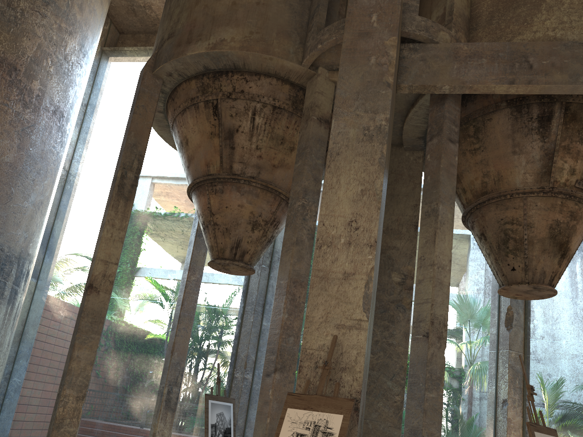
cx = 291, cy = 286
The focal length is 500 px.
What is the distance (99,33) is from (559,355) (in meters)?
45.2

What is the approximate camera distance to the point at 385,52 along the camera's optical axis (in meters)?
5.69

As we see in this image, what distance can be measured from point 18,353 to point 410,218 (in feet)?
99.5

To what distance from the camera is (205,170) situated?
815 centimetres

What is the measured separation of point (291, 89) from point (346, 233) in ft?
12.2

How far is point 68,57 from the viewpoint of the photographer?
986 cm

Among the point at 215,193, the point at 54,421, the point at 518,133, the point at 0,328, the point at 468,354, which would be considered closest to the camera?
the point at 54,421

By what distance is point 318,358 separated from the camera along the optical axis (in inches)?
190

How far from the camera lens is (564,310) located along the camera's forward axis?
45.9 m

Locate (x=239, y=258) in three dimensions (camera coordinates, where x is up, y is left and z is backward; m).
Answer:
(0.46, 0.86, -8.27)

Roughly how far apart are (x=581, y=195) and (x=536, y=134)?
3.50 feet

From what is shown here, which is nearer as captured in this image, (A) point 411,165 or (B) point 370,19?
(B) point 370,19

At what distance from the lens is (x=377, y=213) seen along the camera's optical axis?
16.9 feet

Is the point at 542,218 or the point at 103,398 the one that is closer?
the point at 542,218

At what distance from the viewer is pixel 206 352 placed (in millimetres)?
40177

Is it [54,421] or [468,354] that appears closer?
[54,421]

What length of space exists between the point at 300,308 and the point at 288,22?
4.33m

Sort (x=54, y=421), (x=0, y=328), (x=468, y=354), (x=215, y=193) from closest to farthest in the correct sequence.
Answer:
1. (x=54, y=421)
2. (x=215, y=193)
3. (x=0, y=328)
4. (x=468, y=354)

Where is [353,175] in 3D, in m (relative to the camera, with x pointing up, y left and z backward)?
(1.18, -0.66, -5.32)

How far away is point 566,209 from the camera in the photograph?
23.2ft

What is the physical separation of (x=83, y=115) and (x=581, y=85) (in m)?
12.0

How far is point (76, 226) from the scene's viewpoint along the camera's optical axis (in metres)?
24.0

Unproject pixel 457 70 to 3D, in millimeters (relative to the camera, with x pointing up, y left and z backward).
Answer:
(2775, -2138, -6446)
